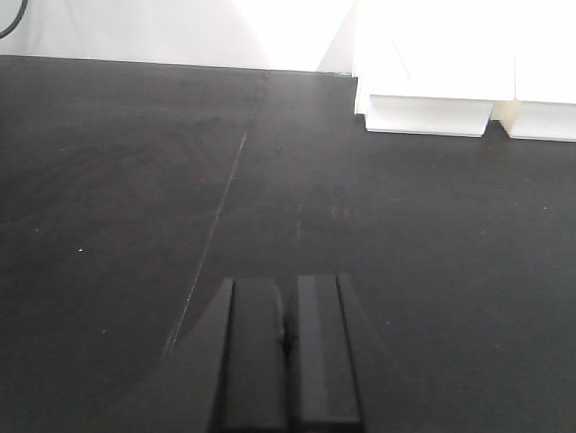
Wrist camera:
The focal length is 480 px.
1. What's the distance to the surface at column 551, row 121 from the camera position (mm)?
I'd say 514 millimetres.
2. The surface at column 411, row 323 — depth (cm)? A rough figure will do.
32 centimetres or so.
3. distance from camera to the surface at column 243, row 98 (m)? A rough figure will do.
0.62 metres, roughly.
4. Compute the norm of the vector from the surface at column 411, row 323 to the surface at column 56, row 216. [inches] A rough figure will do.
Somewhere around 11 inches.
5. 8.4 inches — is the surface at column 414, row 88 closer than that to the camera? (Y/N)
N.
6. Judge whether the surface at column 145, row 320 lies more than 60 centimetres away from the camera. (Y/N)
N.
